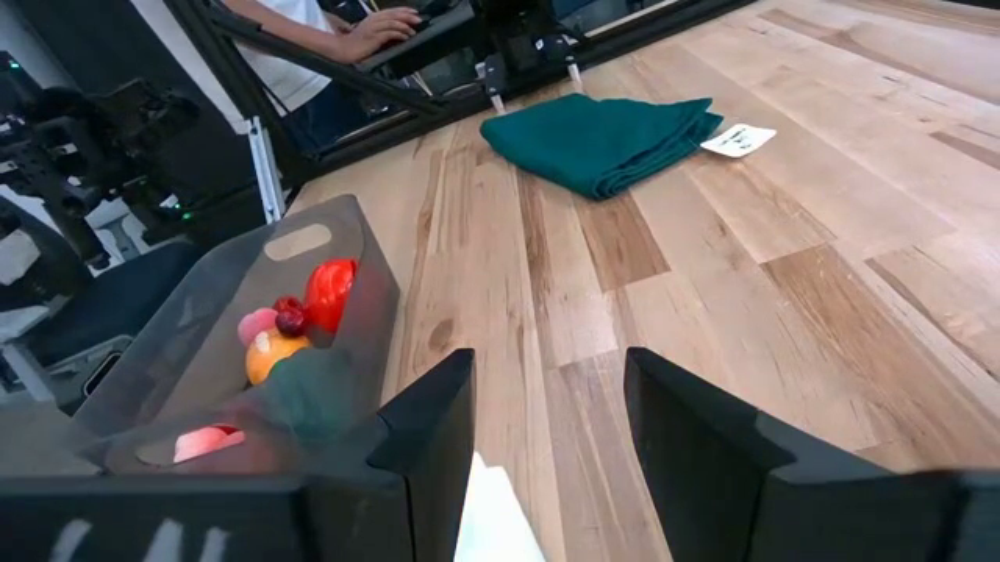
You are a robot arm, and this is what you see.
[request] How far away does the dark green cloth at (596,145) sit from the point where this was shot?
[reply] 45.7 centimeters
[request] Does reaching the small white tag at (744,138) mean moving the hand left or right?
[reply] right
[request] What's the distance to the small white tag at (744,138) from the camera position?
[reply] 39.0 centimeters
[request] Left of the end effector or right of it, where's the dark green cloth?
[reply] right
